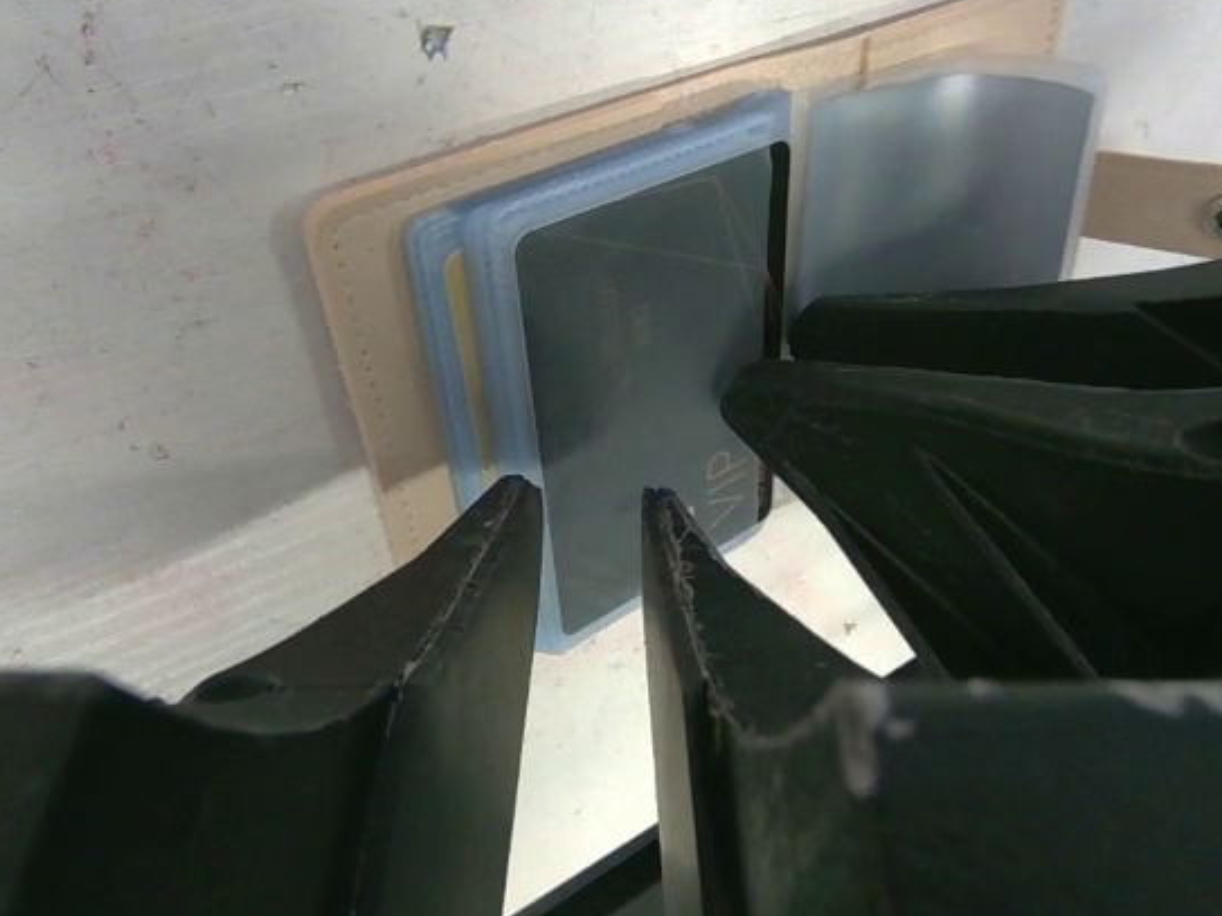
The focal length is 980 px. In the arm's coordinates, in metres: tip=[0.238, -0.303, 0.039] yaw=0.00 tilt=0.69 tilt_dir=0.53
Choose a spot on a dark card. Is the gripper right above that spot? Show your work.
Dark card: pixel (649, 302)
Spot straight below the gripper: (526, 445)
Gap right in the image ≈ 0.024 m
Gap up in the image ≈ 0.019 m
Image right, in the arm's axes = (cos(yaw), sin(yaw)) = (cos(0.00), sin(0.00)) = (1.000, 0.000)
Image up, in the arm's axes = (-sin(yaw), cos(yaw)) = (0.000, 1.000)
Move = gap right × image right + gap up × image up = 0.024 × (1.000, 0.000) + 0.019 × (0.000, 1.000) = (0.024, 0.019) m
Target = tip + move = (0.238, -0.303) + (0.024, 0.019) = (0.262, -0.284) m
Distance to move = √(0.024² + 0.019²) = 0.031 m
Lined up (within 0.02 m)? 0.031 ≥ 0.02, so no
